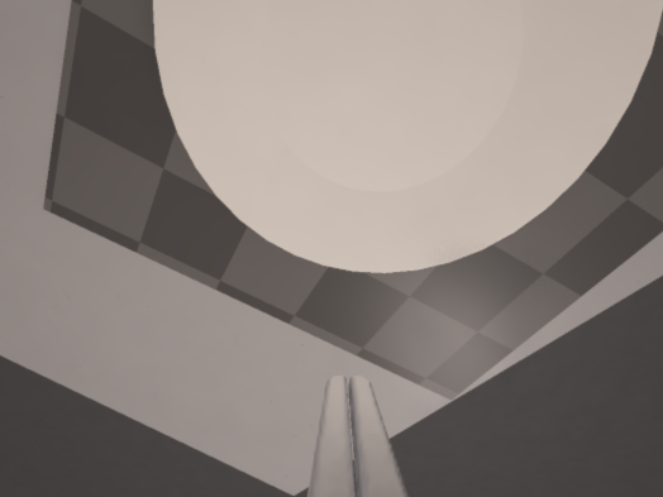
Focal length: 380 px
From the viewpoint, point (532, 407) is farther than point (19, 243) by approximately 124.1cm.
From point (532, 407) to point (241, 232) it is 163.6cm.
Along the camera's viewing axis, point (179, 448) is 180.4cm out.
The distance from the camera to the plate at (399, 95) is 19.4cm.
Going straight from the plate at (399, 95) to point (652, 328) covers 150.4cm.
The depth of point (652, 328) is 127.0cm.
From the lens, point (624, 25) is about 16.6cm away.
The depth of point (241, 232) is 24.2cm.
